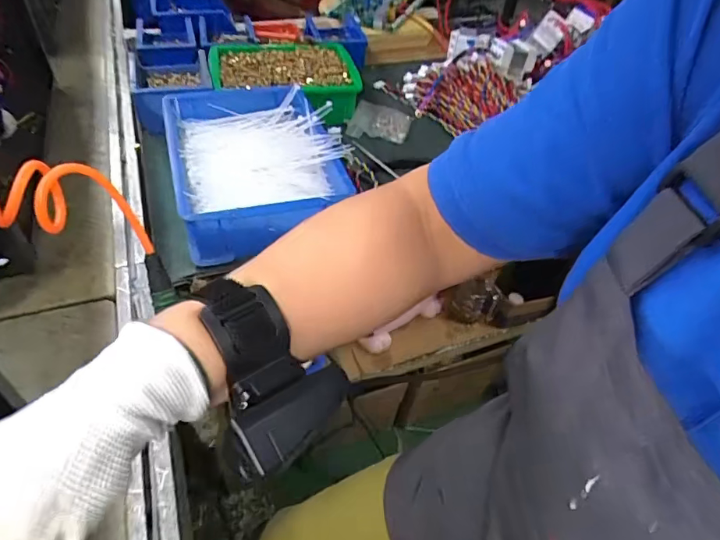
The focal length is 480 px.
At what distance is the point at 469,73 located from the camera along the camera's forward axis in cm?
88.3

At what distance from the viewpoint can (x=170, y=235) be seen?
2.135 ft

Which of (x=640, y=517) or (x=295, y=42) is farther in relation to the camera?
(x=295, y=42)

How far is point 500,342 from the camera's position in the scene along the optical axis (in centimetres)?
108.5

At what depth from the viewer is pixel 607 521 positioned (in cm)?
18.9

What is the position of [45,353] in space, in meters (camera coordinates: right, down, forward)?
(-0.329, 0.087, 0.499)

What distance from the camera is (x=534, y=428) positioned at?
0.26 m

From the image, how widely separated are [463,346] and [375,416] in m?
0.36

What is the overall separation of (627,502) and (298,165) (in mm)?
538

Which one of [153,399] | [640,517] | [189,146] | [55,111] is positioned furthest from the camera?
[55,111]

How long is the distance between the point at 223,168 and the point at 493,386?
1.01m

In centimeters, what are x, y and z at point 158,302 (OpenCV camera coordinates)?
(-20.7, 3.3, 49.1)

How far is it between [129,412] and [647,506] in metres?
0.20

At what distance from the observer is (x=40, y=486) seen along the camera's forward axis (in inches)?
6.81

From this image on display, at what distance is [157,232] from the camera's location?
662 mm

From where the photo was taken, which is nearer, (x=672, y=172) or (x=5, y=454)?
(x=5, y=454)

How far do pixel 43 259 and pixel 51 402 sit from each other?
45.5cm

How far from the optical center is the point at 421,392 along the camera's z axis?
1.24m

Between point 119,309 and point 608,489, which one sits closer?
point 608,489

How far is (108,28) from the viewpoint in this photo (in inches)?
44.94

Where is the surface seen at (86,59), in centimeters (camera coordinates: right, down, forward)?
(-59.5, -45.8, 104.0)

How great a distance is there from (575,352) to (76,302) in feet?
1.76

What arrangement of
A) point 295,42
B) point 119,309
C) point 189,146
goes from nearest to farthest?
point 119,309, point 189,146, point 295,42
